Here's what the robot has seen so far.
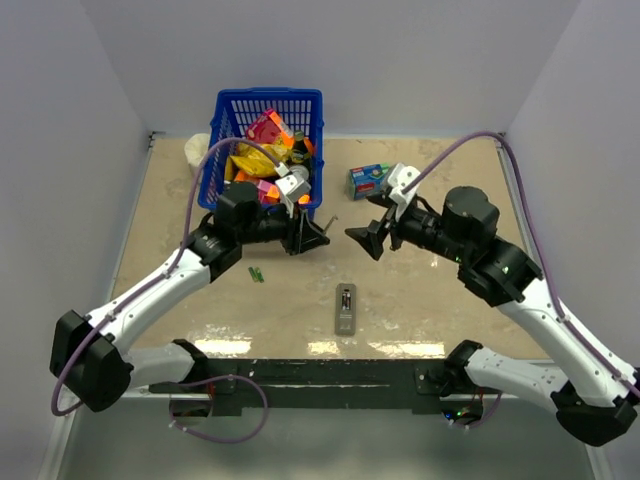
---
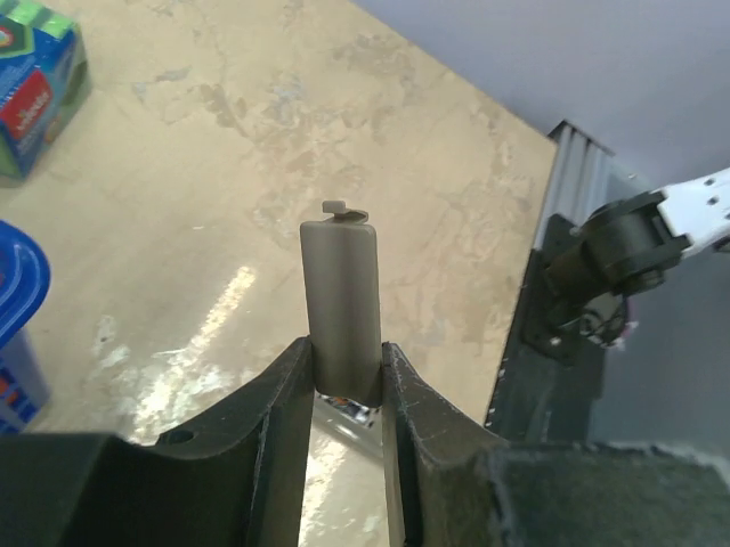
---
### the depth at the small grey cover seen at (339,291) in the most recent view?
4.9 inches

